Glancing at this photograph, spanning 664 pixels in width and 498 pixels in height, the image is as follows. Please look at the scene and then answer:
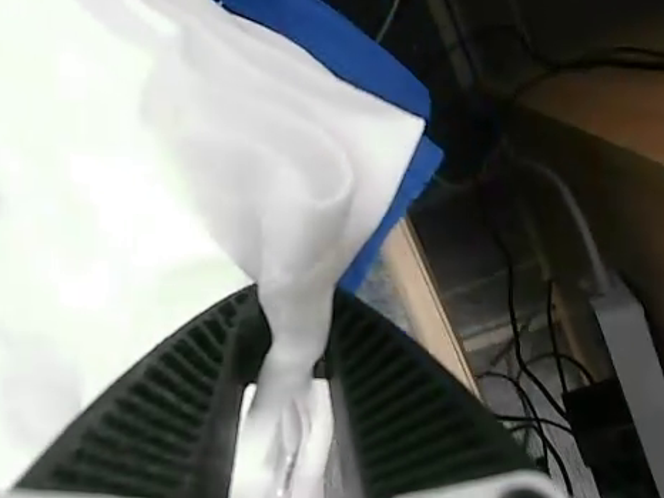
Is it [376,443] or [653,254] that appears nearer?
[376,443]

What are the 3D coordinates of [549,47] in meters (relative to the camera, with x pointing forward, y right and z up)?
(0.859, 0.292, 0.270)

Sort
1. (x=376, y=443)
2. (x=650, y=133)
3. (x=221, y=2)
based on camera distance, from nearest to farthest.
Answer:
(x=376, y=443) < (x=221, y=2) < (x=650, y=133)

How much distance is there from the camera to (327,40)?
0.190 metres

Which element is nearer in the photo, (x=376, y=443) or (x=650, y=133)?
(x=376, y=443)

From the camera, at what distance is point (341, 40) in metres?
0.190

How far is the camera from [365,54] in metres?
0.192

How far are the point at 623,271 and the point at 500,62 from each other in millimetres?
503

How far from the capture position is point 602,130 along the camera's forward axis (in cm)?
41.7

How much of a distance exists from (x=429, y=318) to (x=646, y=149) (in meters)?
0.185

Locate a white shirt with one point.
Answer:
[97, 160]

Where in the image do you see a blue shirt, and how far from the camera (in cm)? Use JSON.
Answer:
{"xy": [366, 74], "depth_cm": 19.5}

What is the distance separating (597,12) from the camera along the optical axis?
84.0 cm

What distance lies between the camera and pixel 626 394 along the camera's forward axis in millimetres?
418

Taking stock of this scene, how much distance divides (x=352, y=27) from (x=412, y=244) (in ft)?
0.250

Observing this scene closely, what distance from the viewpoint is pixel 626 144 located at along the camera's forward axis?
36.4 centimetres

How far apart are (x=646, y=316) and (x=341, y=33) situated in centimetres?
32.0

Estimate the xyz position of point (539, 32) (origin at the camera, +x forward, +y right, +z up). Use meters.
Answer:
(0.855, 0.278, 0.290)

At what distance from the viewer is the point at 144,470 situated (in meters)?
0.088
